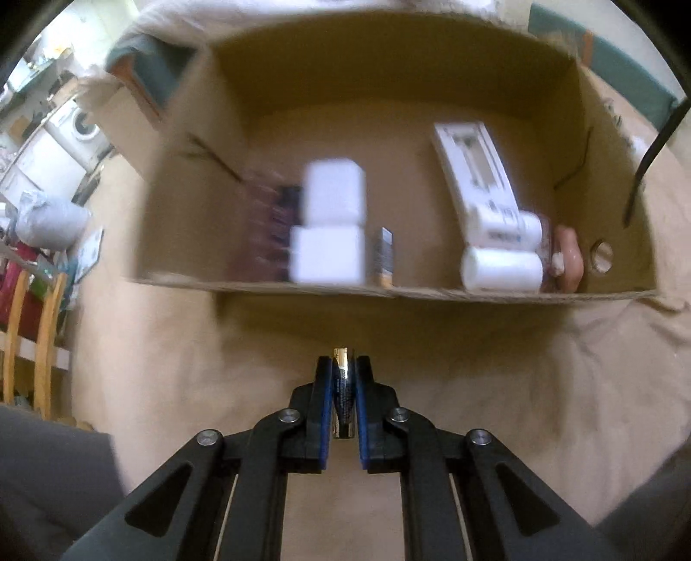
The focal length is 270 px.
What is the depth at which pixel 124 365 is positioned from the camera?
0.176m

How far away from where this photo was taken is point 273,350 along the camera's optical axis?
164mm

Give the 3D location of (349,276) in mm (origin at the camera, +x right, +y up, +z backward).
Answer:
(4, 10, -151)

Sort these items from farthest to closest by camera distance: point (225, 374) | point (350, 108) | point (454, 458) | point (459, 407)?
point (350, 108) > point (225, 374) > point (459, 407) > point (454, 458)

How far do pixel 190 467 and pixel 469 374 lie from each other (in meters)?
0.150

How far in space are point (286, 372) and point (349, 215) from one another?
0.105 meters

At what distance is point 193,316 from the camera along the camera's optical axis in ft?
0.591

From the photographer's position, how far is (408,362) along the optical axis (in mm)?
152

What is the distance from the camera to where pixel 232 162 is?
0.583ft

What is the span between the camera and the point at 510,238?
13.0 centimetres

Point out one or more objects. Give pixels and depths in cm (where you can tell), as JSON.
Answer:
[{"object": "cardboard box", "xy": [402, 294]}, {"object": "wooden railing", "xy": [39, 337]}, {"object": "battery", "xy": [344, 391], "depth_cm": 10.9}, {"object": "white flat pack", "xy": [475, 173], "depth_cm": 15.3}]

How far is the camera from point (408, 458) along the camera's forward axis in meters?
0.062

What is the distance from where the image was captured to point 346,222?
0.159 metres

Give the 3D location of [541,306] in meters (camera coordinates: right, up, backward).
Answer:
(0.142, -0.009, -0.151)

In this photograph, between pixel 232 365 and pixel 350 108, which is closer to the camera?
pixel 232 365

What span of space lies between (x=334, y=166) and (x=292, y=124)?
81 millimetres

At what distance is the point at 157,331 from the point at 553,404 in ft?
1.002
